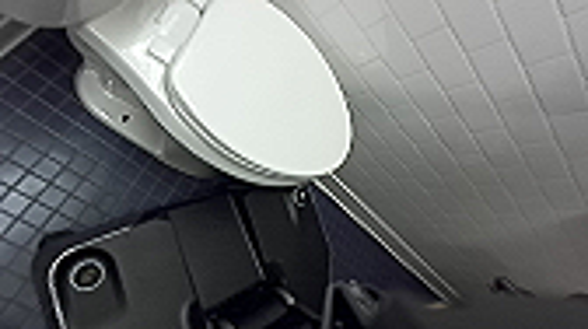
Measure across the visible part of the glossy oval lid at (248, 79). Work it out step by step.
True size ≈ 40.8 cm
Edge pixels: (198, 28), (336, 167)
Apparent size = √((336 − 198)² + (167 − 28)²) = 196 px
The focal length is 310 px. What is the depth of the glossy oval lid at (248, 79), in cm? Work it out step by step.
Distance = focal length × true size ÷ apparent size = 310 × 40.8 ÷ 196 = 64.5 cm
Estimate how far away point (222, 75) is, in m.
0.59
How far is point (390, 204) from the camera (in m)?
1.29
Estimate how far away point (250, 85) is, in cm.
61.9
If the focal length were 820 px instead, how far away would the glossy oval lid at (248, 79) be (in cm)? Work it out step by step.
Distance = focal length × true size ÷ apparent size = 820 × 40.8 ÷ 196 = 170.7 cm
